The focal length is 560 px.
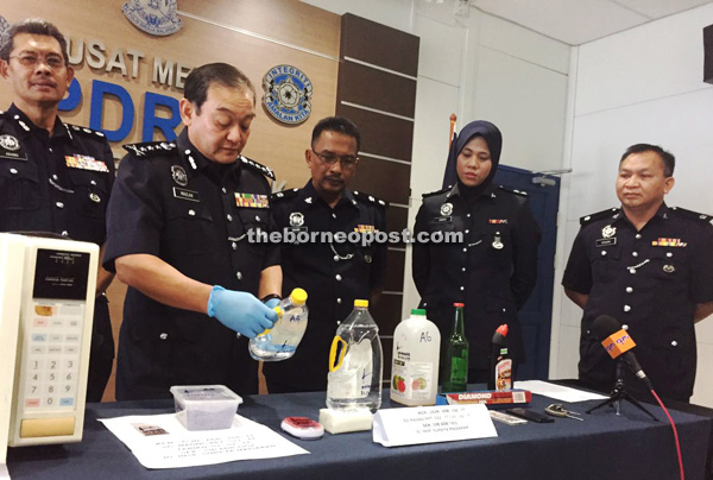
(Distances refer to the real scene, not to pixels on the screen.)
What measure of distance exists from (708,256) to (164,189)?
7.87 ft

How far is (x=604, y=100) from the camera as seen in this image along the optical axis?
4.44 m

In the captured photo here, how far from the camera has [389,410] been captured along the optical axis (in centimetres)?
115

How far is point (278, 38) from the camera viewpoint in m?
3.35

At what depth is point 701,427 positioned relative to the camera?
154 centimetres

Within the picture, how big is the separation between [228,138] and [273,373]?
0.97 m

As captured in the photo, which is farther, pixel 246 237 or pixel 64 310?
pixel 246 237

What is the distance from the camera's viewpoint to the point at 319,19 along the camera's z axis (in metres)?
3.49

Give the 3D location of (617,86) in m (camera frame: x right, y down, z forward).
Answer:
(2.03, -1.20, 4.35)

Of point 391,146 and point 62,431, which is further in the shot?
point 391,146

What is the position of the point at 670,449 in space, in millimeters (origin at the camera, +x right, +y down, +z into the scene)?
(828, 553, 1474)

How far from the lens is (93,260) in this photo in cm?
95

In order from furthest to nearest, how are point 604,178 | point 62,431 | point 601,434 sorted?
point 604,178
point 601,434
point 62,431

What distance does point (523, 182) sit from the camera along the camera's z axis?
4.46m

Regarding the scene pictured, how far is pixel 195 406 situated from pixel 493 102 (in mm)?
3792

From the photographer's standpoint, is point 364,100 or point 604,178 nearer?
point 364,100

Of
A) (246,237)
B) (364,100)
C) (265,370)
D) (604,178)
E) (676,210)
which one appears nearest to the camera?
(246,237)

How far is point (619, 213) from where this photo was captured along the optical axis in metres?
2.75

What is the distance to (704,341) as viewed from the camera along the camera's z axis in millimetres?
3629

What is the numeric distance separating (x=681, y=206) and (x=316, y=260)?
2.87m

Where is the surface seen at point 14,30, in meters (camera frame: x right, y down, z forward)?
(-1.19, -0.73, 1.95)

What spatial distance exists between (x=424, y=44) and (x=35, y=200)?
290 cm

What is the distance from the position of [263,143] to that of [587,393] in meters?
2.24
